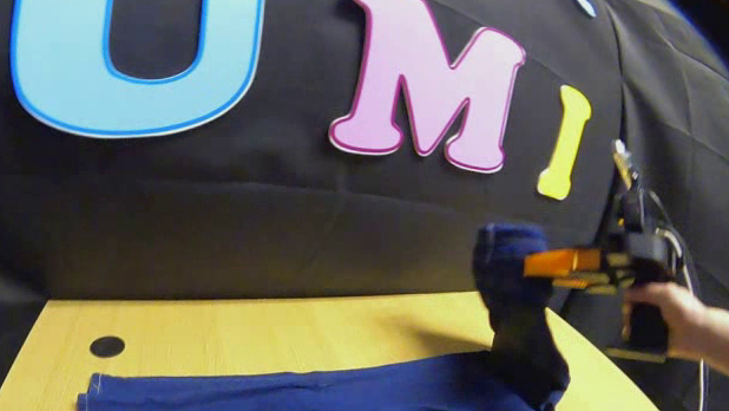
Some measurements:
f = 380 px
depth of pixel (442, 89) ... 57 centimeters
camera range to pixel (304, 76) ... 47 centimeters
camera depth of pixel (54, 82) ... 32 centimeters
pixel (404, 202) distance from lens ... 63 centimeters
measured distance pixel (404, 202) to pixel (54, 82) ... 55 centimeters
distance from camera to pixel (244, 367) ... 45 centimeters
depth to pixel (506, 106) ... 65 centimeters
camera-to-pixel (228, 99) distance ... 43 centimeters
